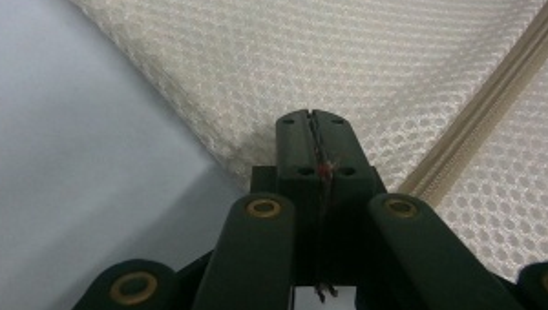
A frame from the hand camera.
[INFO] front-most of the beige zipper near 508,88, the surface at 73,53: The surface at 73,53
[INFO] closest between the surface at 258,223 and the surface at 537,223: The surface at 258,223
[INFO] the surface at 528,42 vs the surface at 382,305 closest: The surface at 382,305
[INFO] lens-to-surface at 39,152 distance: 4.0 inches
[INFO] depth of the surface at 189,15: 4.8 inches
